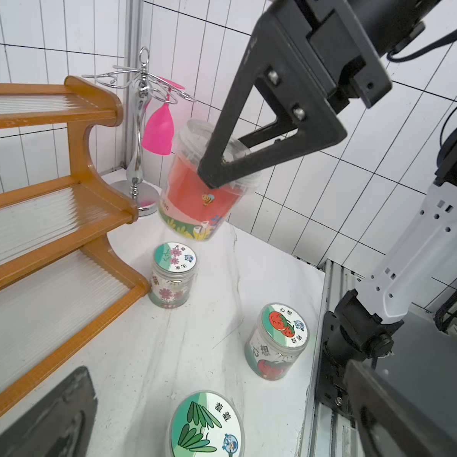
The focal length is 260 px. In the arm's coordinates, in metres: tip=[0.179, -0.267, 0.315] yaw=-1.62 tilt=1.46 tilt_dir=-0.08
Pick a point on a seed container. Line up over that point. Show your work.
Seed container: at (200, 194)
Where the gripper would land: below the picture
Offset right in the picture ≈ -0.012 m
Offset up in the picture ≈ 0.116 m
Picture right, in the arm's axes = (cos(yaw), sin(yaw)) = (cos(-1.62), sin(-1.62)) = (-0.049, -0.999)
Picture up, in the arm's axes = (-sin(yaw), cos(yaw)) = (0.999, -0.049)
Move = offset right × picture right + offset up × picture up = -0.012 × (-0.049, -0.999) + 0.116 × (0.999, -0.049) = (0.116, 0.006) m
New position = tip + move = (0.179, -0.267) + (0.116, 0.006) = (0.295, -0.261) m
Length of the move = √(0.116² + 0.006²) = 0.116 m
Already lined up (within 0.02 m)? 0.116 ≥ 0.02, so no
